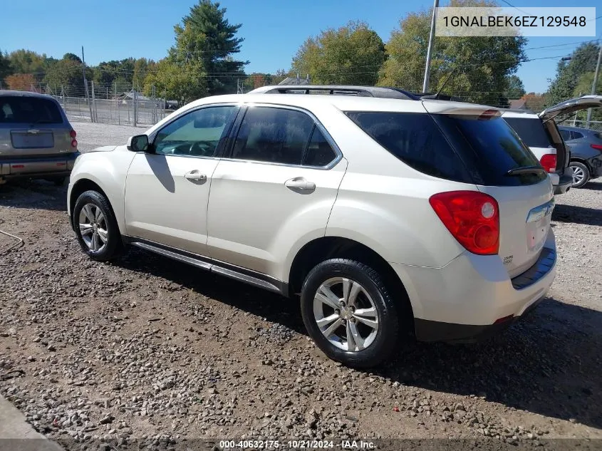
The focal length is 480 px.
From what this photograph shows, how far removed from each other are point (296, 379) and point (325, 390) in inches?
8.5

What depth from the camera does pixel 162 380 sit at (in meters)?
3.04

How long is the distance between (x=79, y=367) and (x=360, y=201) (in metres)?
2.14

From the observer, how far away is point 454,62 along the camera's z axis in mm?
38188

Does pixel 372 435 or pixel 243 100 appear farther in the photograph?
pixel 243 100

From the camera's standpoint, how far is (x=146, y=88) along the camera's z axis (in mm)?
62250

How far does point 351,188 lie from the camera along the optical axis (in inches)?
122

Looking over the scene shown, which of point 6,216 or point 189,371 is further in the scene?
point 6,216

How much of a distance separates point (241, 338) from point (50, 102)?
6.52m

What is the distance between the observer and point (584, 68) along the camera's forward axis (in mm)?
62312

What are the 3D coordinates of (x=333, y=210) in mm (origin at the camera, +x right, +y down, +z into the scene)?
(214, -98, 3131)

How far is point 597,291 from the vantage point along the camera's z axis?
4902mm

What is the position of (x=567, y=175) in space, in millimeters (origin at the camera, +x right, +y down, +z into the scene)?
(4662, -873, 8383)

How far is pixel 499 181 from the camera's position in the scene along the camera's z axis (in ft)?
9.50

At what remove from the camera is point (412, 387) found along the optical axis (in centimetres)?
310

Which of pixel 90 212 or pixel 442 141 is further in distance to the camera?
pixel 90 212

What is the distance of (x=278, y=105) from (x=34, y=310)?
2594 millimetres

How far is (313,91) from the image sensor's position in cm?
394

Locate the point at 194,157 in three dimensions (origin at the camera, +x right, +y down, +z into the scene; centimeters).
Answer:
(-91, -59, 410)

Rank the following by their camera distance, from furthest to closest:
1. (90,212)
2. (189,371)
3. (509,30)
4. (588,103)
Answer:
(509,30)
(588,103)
(90,212)
(189,371)

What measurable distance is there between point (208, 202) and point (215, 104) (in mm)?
900

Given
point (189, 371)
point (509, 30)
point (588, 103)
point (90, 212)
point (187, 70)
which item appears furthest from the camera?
point (187, 70)

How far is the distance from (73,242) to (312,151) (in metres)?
3.68
